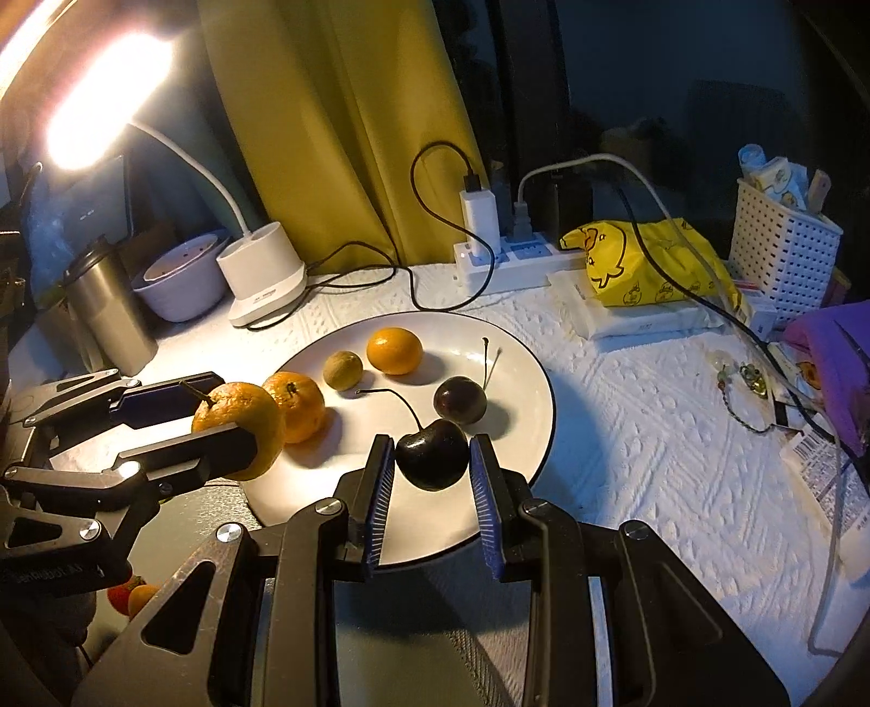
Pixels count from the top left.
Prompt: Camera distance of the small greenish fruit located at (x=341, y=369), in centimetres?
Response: Around 21.2 cm.

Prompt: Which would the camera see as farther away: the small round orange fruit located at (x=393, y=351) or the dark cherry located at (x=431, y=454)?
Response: The small round orange fruit.

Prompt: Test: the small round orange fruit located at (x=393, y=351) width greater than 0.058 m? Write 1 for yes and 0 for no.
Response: 0

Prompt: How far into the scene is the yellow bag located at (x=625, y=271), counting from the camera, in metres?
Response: Around 0.200 m.

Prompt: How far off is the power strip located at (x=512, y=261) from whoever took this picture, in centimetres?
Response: Around 28.5 cm.

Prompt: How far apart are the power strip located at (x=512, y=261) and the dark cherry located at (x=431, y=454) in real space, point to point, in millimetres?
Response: Around 220 mm.

